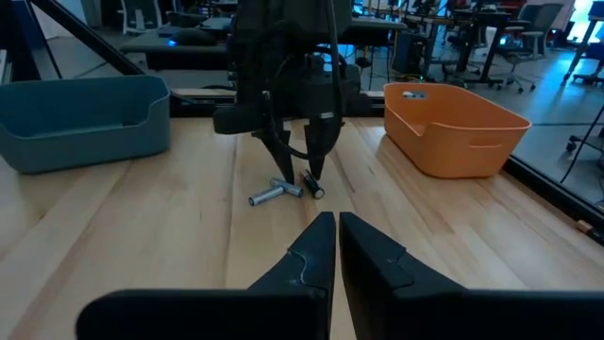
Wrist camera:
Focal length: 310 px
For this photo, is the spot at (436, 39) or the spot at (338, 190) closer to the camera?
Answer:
spot at (338, 190)
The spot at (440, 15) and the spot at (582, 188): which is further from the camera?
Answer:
spot at (440, 15)
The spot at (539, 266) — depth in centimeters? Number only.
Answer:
28.3
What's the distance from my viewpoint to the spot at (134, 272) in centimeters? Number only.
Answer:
25.2
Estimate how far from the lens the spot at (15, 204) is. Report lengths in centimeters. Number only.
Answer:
31.8
